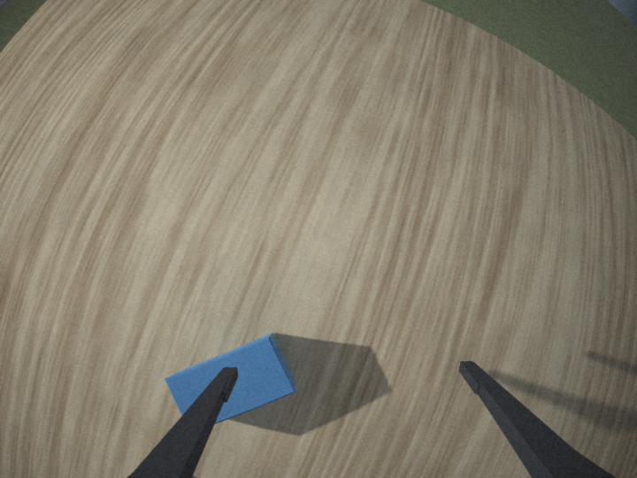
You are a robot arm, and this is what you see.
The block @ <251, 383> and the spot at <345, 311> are 0.089 m apart.
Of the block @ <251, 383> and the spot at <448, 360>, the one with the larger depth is the spot at <448, 360>.
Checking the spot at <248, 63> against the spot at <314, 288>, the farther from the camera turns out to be the spot at <248, 63>.
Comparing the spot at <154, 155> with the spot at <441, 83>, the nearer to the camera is the spot at <154, 155>.
